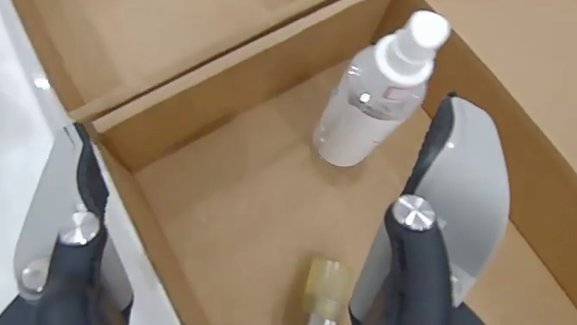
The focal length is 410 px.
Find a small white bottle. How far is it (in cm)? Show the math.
Pixel: (381, 88)
Edge pixels: (353, 58), (410, 115)
Size in the image = √((410 - 353)² + (115 - 58)²) = 81 px
Real size ≈ 3.9 cm
Depth = focal length × real size / size in the image = 410 × 3.9 / 81 = 19.7 cm
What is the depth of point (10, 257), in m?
0.254
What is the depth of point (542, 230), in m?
0.250
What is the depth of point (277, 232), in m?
0.262
